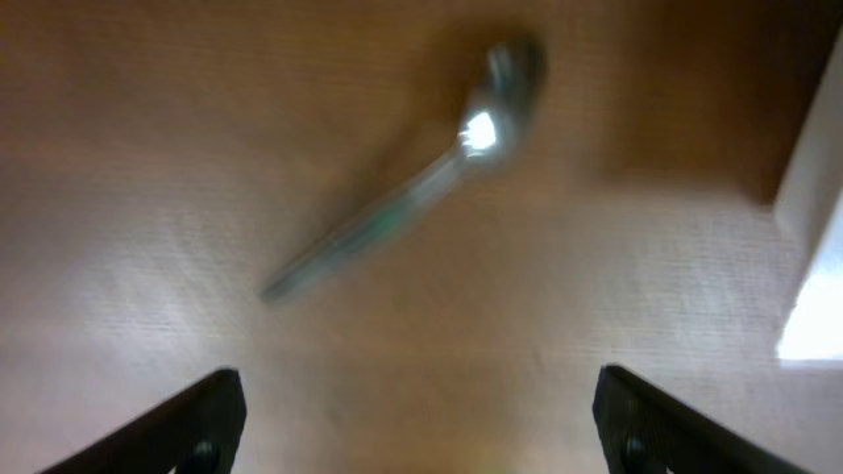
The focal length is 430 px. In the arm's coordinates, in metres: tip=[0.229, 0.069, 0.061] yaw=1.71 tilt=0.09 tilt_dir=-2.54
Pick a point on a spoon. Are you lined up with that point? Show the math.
Spoon: at (502, 99)
Where the gripper would land: (428, 255)
Offset right in the image ≈ 0.023 m
Offset up in the image ≈ 0.057 m
Image right, in the arm's axes = (cos(yaw), sin(yaw)) = (cos(1.71), sin(1.71)) = (-0.139, 0.990)
Image up, in the arm's axes = (-sin(yaw), cos(yaw)) = (-0.990, -0.139)
Move = offset right × image right + offset up × image up = 0.023 × (-0.139, 0.990) + 0.057 × (-0.990, -0.139) = (-0.060, 0.015) m
New position = tip + move = (0.229, 0.069) + (-0.060, 0.015) = (0.169, 0.084) m
Length of the move = √((-0.060)² + 0.015²) = 0.062 m
Lined up (within 0.02 m)? 0.062 ≥ 0.02, so no
